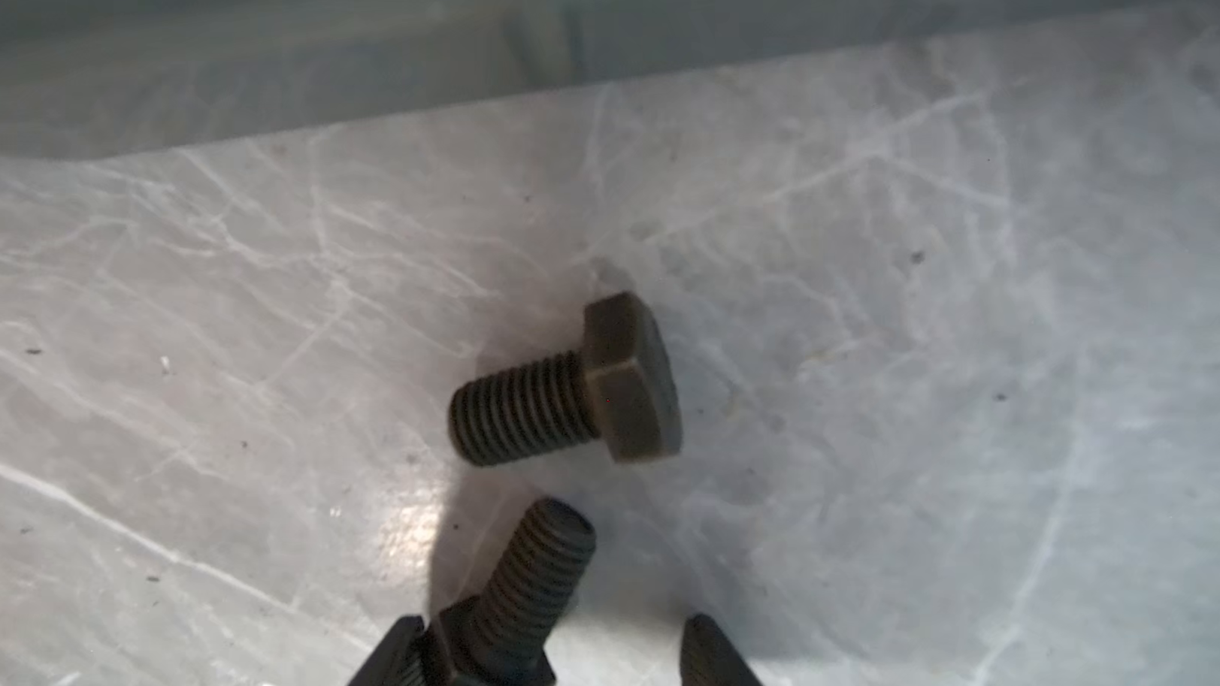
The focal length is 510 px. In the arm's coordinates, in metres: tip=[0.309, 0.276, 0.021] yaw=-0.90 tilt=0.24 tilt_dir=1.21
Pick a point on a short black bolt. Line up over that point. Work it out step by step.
Short black bolt: pixel (488, 666)
Going straight down, the gripper lands at: (548, 642)
Gap right in the picture ≈ -0.008 m
Gap up in the picture ≈ 0.005 m (measured parallel to the ground, though from here the point appears below the landing spot)
Picture right, in the arm's axes = (cos(yaw), sin(yaw)) = (cos(-0.90), sin(-0.90)) = (0.622, -0.783)
Picture up, in the arm's axes = (-sin(yaw), cos(yaw)) = (0.783, 0.622)
Move = gap right × picture right + gap up × picture up = -0.008 × (0.622, -0.783) + 0.005 × (0.783, 0.622) = (-0.001, 0.009) m
Goal = tip + move = (0.309, 0.276) + (-0.001, 0.009) = (0.308, 0.285) m
Length of the move = √((-0.001)² + 0.009²) = 0.009 m
Lined up before the move (within 0.02 m)? 0.009 < 0.02, so yes
